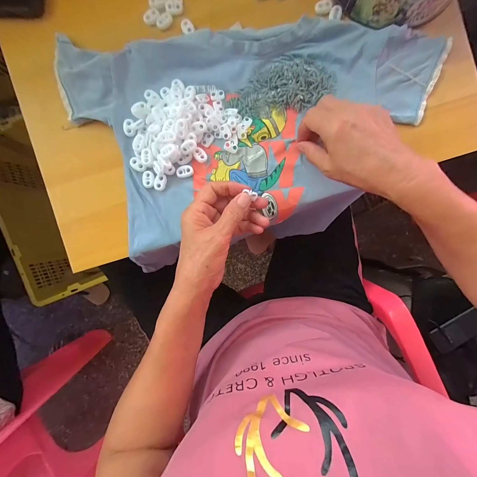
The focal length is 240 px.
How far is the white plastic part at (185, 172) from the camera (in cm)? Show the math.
Opposite edges: (176, 171), (193, 171)
Real size ≈ 2.3 cm
Apparent size = 193 - 176 = 17 px
Depth = focal length · real size / apparent size = 240 · 2.3 / 17 = 32.5 cm
